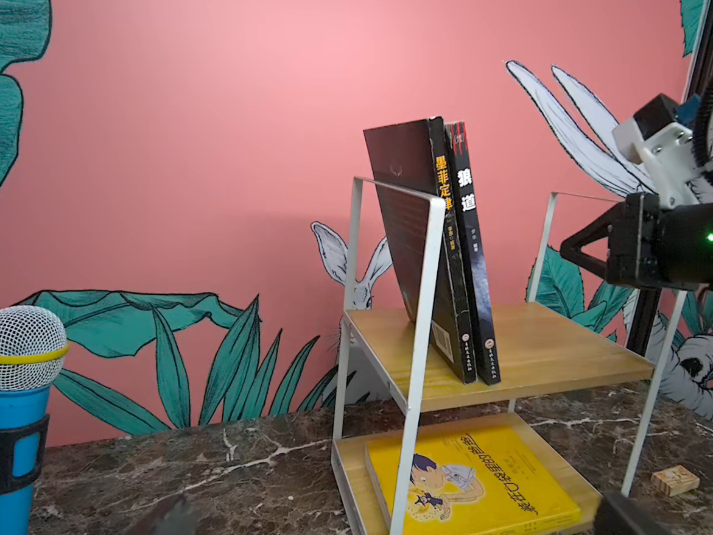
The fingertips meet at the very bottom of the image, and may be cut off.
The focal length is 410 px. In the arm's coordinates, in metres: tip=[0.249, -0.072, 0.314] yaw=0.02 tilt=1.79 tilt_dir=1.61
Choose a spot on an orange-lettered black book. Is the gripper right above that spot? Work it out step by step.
Orange-lettered black book: at (447, 212)
Going straight down, the gripper lands: below the picture
Gap right in the picture ≈ 0.044 m
Gap up in the picture ≈ 0.232 m
Picture right, in the arm's axes = (cos(yaw), sin(yaw)) = (cos(0.02), sin(0.02)) = (1.000, 0.020)
Picture up, in the arm's axes = (-sin(yaw), cos(yaw)) = (-0.020, 1.000)
Move = gap right · picture right + gap up · picture up = 0.044 · (1.000, 0.020) + 0.232 · (-0.020, 1.000) = (0.039, 0.233) m
Target = tip + move = (0.249, -0.072) + (0.039, 0.233) = (0.288, 0.161) m
Distance to move = √(0.039² + 0.233²) = 0.236 m
Lined up (within 0.02 m)? 0.236 ≥ 0.02, so no
